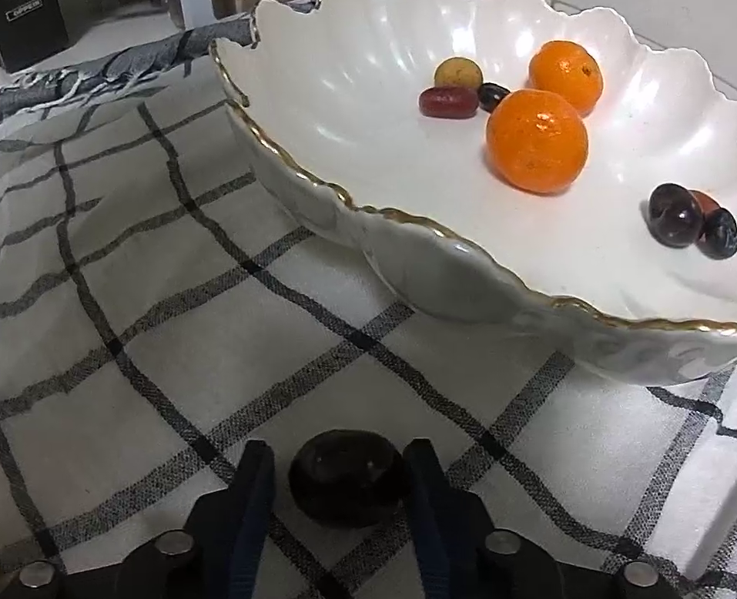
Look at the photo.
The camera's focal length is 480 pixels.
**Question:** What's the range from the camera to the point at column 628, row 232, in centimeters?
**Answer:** 18.8 centimeters

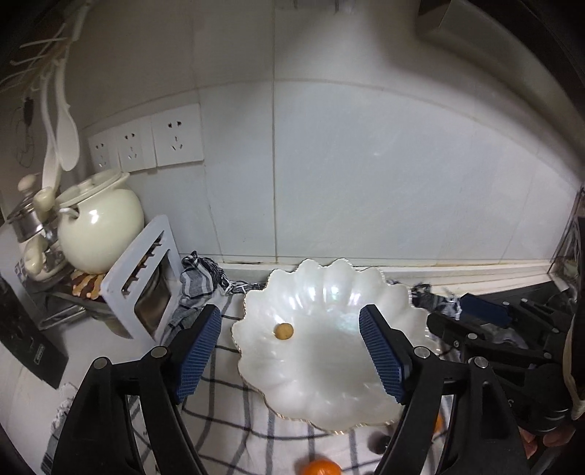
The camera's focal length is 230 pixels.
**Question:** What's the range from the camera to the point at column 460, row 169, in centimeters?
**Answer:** 28.9 centimeters

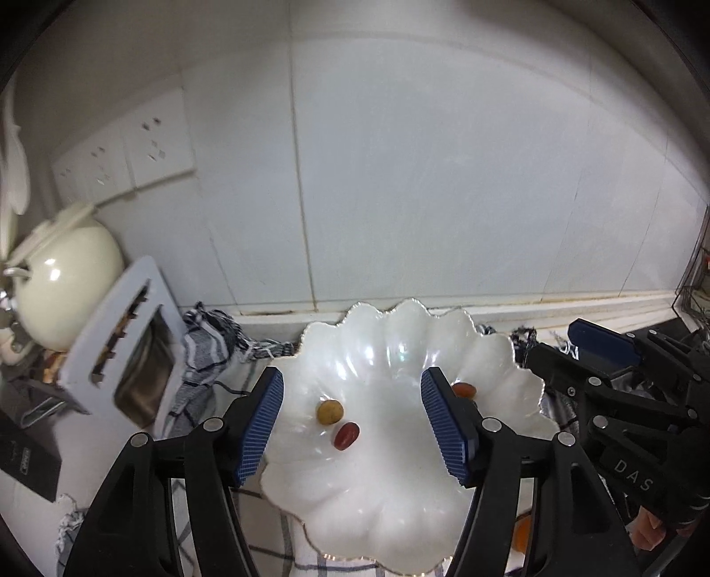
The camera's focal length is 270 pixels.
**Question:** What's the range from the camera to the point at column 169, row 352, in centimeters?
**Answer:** 30.4 centimeters

